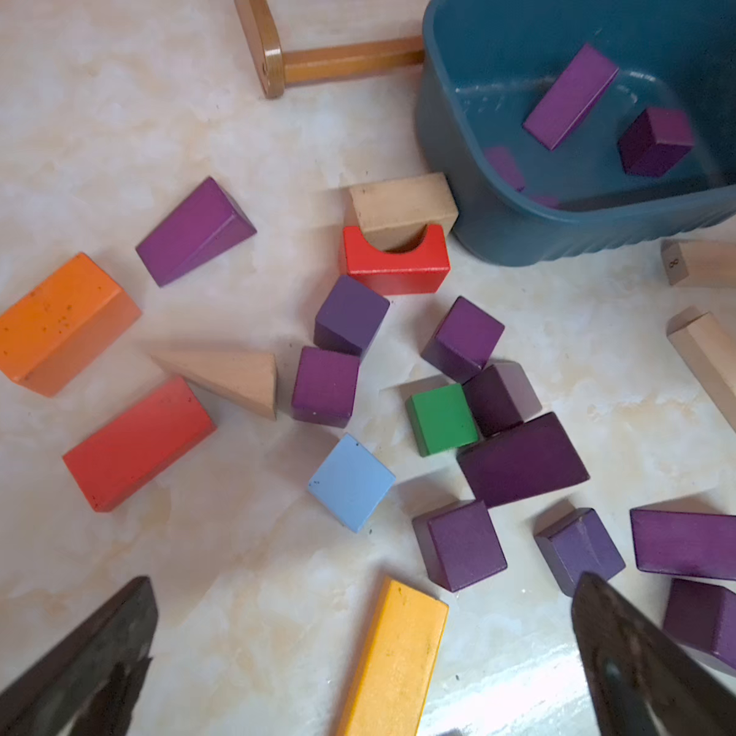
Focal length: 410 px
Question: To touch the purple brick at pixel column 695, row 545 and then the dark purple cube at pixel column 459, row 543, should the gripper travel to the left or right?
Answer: Left.

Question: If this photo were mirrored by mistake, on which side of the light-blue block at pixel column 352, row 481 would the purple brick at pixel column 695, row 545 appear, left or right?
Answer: Left.

